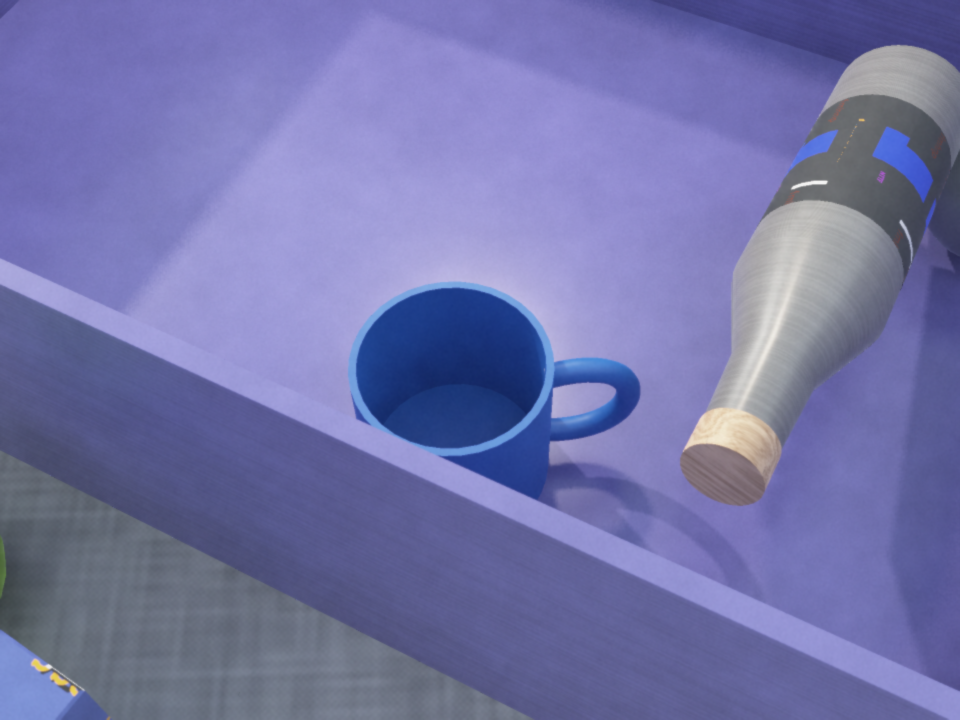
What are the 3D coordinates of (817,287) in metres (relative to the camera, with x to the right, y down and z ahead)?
(0.121, -0.026, 0.433)

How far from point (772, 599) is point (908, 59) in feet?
0.77

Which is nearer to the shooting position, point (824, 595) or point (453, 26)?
point (824, 595)

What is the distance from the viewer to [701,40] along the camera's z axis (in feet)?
2.17

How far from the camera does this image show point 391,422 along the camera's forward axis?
0.53 metres

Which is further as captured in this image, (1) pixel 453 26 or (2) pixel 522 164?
(1) pixel 453 26

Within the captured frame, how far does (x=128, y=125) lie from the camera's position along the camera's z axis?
63.6 centimetres

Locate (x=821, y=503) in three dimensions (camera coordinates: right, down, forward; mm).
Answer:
(144, 61, 511)

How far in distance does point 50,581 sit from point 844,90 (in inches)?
15.45

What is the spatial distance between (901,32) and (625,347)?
229 mm

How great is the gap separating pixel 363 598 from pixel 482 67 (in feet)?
1.06

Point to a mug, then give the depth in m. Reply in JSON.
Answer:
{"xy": [476, 382], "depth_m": 0.538}

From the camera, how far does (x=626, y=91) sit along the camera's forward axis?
2.108ft

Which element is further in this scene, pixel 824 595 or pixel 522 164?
pixel 522 164

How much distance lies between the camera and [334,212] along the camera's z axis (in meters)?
0.60

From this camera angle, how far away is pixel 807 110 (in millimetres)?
633

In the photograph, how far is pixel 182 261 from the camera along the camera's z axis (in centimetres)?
58.6

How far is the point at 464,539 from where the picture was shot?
355mm
